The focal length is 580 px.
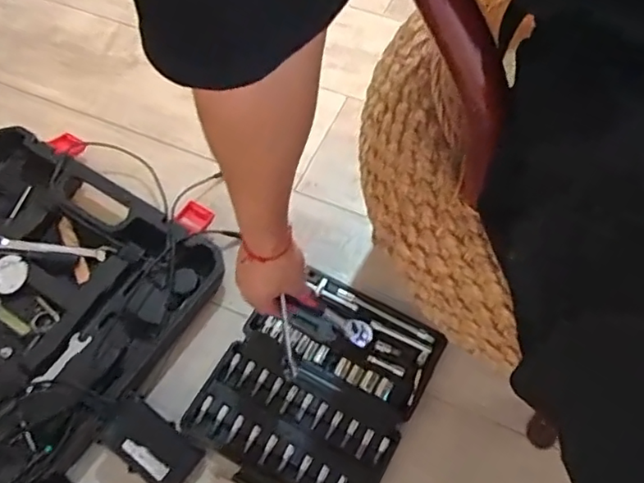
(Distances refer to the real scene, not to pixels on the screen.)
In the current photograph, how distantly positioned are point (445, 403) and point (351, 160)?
0.381 m

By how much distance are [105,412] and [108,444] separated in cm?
4.1

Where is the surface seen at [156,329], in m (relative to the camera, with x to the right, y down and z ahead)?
(-0.199, 0.106, 0.705)

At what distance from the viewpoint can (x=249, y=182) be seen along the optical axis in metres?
0.430

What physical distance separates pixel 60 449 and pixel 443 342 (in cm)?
44.3

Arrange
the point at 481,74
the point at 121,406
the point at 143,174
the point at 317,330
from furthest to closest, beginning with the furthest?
1. the point at 143,174
2. the point at 317,330
3. the point at 121,406
4. the point at 481,74

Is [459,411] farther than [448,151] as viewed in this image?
Yes

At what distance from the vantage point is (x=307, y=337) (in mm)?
708

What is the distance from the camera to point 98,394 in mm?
661

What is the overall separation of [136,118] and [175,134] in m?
0.082

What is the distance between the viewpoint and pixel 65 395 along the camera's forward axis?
0.661m

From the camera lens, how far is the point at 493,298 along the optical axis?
1.391 ft

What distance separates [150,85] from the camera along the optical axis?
941mm

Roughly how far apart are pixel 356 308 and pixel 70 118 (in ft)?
1.830

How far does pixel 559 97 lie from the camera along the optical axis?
0.330 m

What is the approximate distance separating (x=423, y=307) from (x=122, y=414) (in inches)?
14.42

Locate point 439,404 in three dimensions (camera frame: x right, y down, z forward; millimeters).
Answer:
(139, 192, 678)

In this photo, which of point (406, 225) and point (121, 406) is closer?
point (406, 225)

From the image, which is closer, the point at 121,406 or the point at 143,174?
the point at 121,406

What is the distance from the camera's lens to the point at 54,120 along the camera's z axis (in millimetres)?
923

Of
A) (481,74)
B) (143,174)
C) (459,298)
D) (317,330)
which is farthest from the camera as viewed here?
(143,174)

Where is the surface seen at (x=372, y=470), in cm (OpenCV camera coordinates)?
(5.6, 25.0, 63.2)

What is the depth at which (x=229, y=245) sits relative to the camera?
2.587 feet
